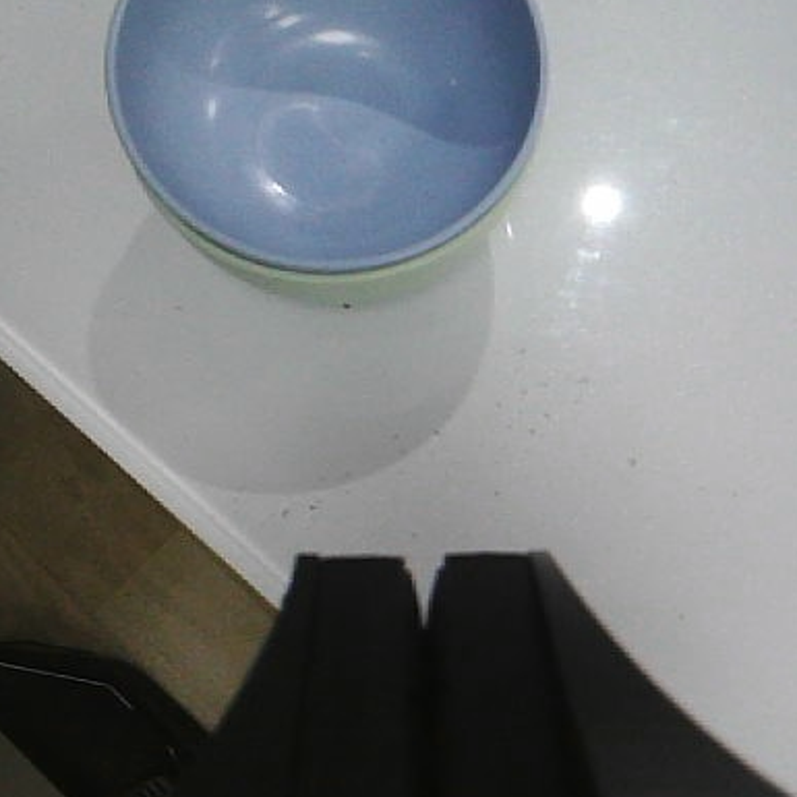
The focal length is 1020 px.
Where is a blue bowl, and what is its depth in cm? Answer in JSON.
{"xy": [326, 44], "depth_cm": 37.5}
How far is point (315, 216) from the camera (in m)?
0.36
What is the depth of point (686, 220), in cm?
37.6
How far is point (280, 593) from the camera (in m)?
0.32
